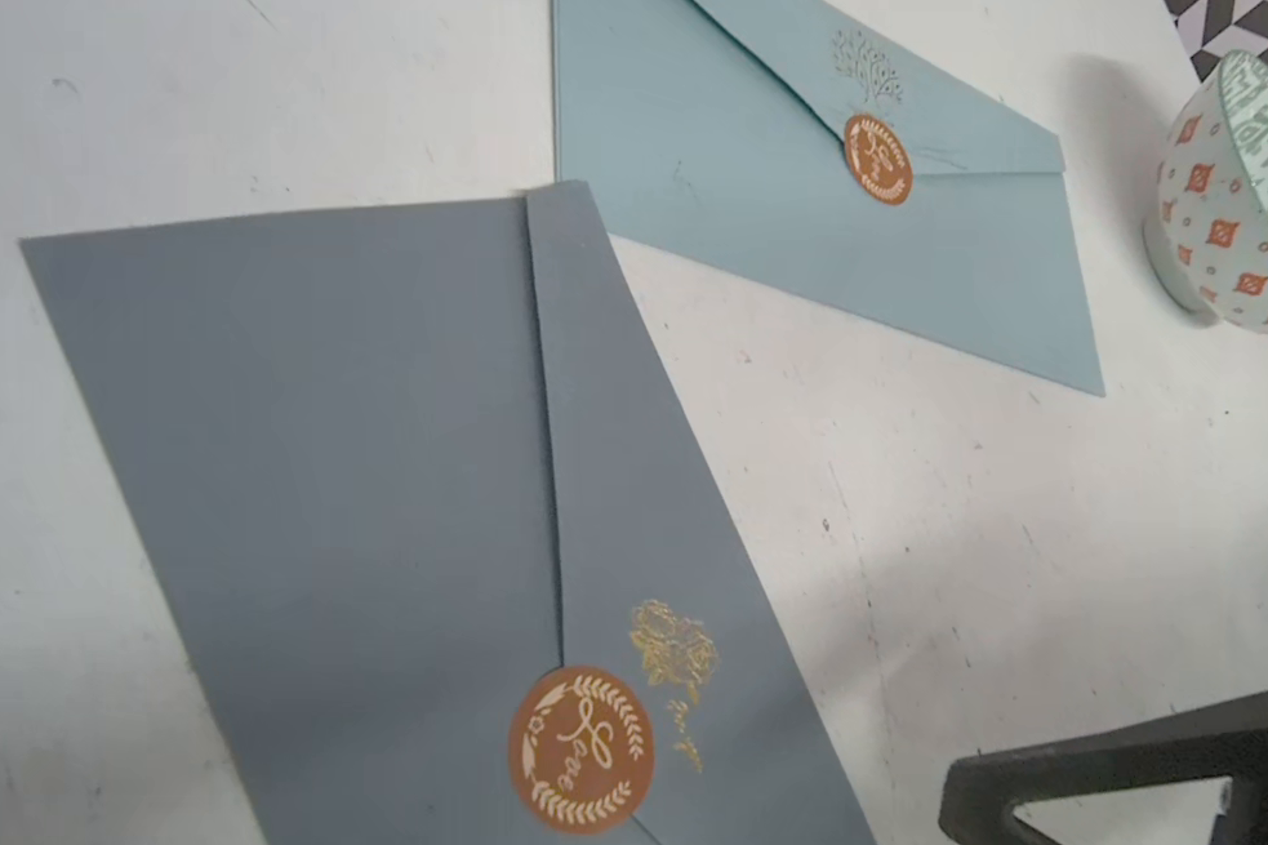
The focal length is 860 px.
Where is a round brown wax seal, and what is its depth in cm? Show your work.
Location: (578, 752)
Edges: (513, 731), (653, 771)
Size in pixels = sqrt((653 - 513)^2 + (771 - 731)^2) = 146 px
True size: about 3.0 cm
Depth = focal length * true size / size in pixels = 860 * 3.0 / 146 = 17.7 cm
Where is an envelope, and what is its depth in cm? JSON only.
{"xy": [715, 75], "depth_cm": 25.4}
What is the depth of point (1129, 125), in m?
0.412
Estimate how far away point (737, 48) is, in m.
0.264
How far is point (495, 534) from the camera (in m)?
0.176
